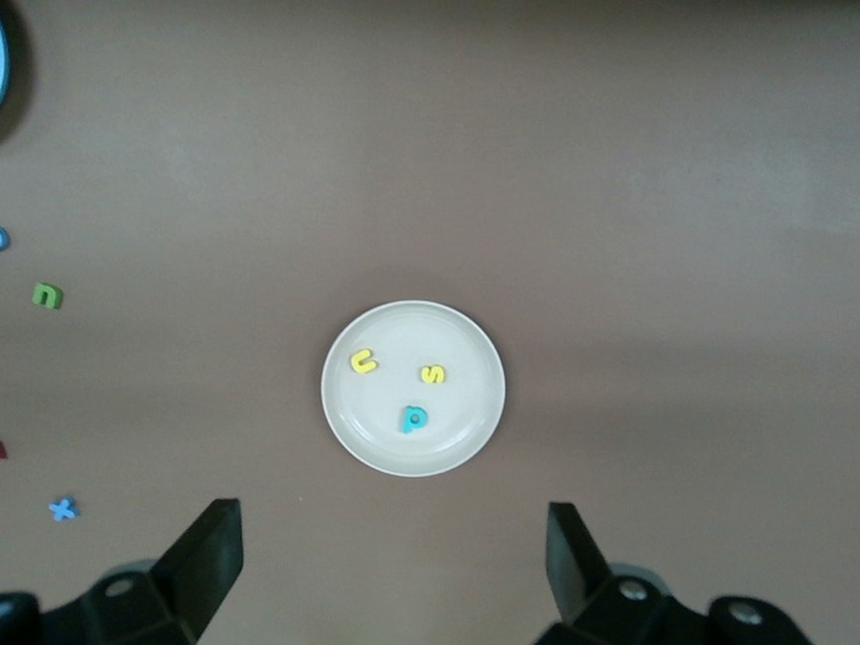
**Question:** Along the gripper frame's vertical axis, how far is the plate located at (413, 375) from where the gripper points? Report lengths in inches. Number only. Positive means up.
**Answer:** -1.7

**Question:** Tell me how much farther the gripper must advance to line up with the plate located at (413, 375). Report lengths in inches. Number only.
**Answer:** 16.2

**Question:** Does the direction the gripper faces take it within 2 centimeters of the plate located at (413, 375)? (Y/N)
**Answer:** N

